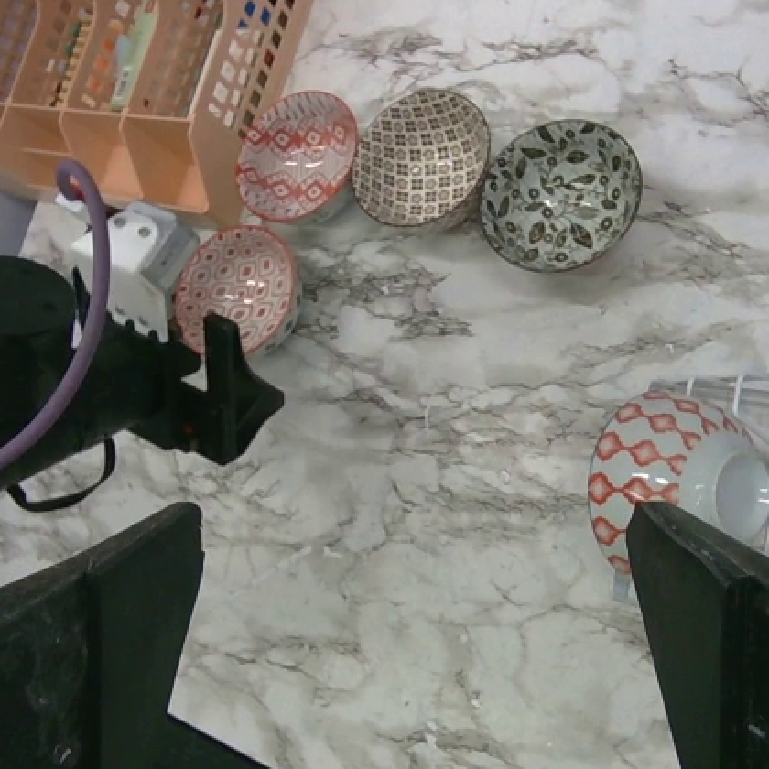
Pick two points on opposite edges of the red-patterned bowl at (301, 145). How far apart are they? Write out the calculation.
Actual span ≈ 11.2 cm
Edge pixels: (286, 222), (308, 92)
Apparent span = √((308 - 286)² + (222 - 92)²) = 132 px
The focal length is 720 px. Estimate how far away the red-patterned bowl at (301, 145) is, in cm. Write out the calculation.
Depth = focal length × actual span / apparent span = 720 × 11.2 / 132 = 61.1 cm
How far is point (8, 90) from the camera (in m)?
0.761
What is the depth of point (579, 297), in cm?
55.0
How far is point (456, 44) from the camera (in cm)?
63.4
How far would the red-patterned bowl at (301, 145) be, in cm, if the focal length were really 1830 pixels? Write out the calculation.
Depth = focal length × actual span / apparent span = 1830 × 11.2 / 132 = 155.3 cm
